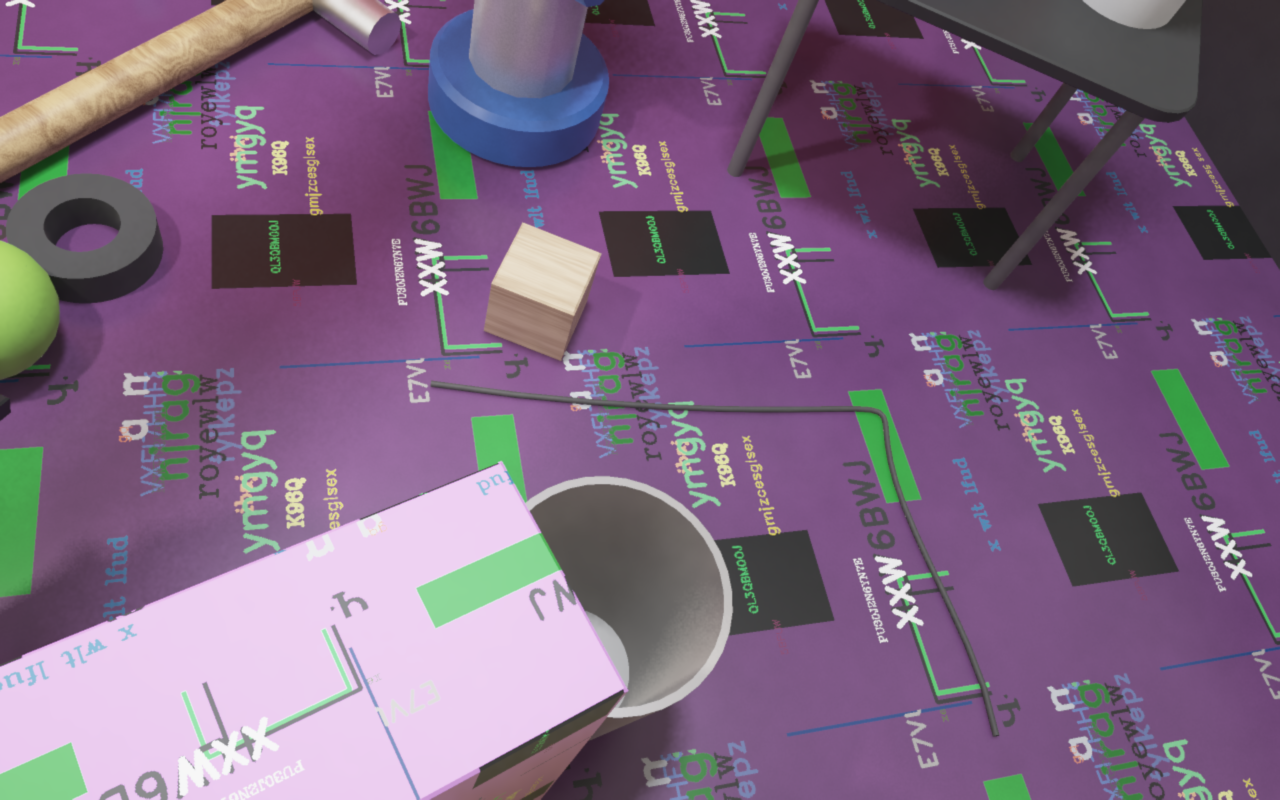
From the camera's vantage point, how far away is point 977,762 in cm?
44.9

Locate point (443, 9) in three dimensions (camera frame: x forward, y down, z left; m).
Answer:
(0.619, -0.240, 0.121)

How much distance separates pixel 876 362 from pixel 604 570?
0.727 feet

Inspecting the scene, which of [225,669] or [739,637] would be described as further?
[739,637]

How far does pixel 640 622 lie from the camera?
1.369 ft

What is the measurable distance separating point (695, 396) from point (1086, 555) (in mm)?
218

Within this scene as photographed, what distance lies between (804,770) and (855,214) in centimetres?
33.0

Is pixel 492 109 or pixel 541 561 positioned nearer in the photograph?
pixel 541 561

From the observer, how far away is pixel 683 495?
48.4 cm

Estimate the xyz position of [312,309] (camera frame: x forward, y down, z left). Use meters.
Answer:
(0.491, -0.044, 0.160)

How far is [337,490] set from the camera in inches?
17.57

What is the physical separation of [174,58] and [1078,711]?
0.555 m

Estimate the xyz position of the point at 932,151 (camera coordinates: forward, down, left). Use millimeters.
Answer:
(654, -162, -190)

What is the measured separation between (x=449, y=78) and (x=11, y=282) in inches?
9.40

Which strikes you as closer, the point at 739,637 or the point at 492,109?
the point at 739,637

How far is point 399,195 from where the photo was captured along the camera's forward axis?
53.8cm

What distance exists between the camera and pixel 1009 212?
2.103 ft

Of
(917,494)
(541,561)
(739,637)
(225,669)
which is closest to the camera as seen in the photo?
(225,669)

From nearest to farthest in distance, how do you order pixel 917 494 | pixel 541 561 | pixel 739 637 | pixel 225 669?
pixel 225 669
pixel 541 561
pixel 739 637
pixel 917 494

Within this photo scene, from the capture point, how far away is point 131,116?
52.5cm

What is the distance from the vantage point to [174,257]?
1.601 ft

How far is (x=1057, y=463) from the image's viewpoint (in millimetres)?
546
